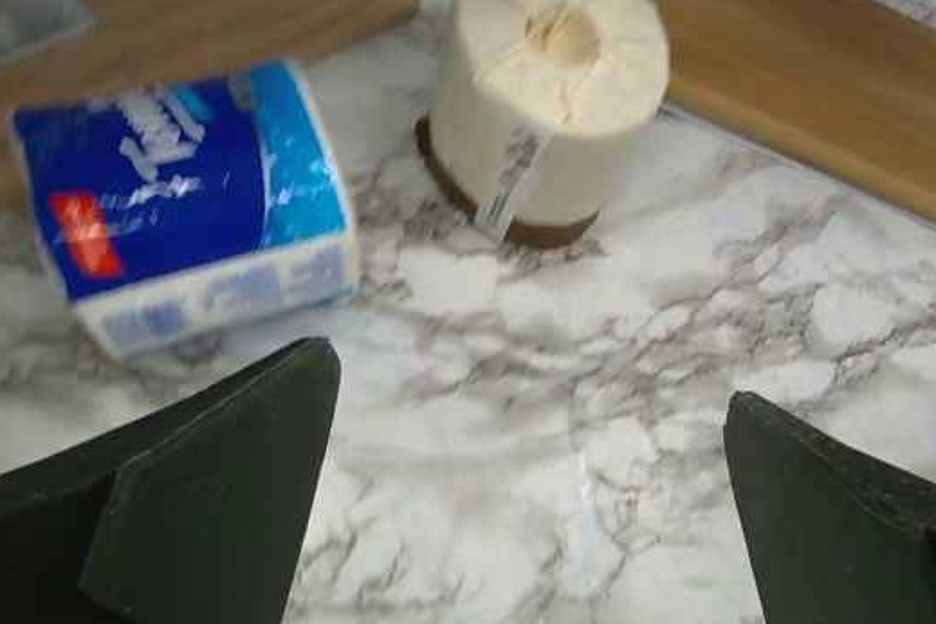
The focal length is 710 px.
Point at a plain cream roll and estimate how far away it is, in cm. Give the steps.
Pixel: (552, 78)
Edges: (440, 74), (654, 116)
Apparent size = sqrt((654 - 440)^2 + (116 - 74)^2) = 218 px
Actual size ≈ 10.5 cm
Distance = focal length * actual size / apparent size = 710 * 10.5 / 218 = 34.2 cm
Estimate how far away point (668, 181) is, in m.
0.466
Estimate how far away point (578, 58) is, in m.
0.334
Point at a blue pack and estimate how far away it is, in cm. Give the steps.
Pixel: (192, 208)
Edges: (162, 85), (219, 325)
Apparent size = sqrt((219 - 162)^2 + (325 - 85)^2) = 247 px
Actual size ≈ 10.1 cm
Distance = focal length * actual size / apparent size = 710 * 10.1 / 247 = 29.0 cm
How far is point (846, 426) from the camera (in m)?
0.437
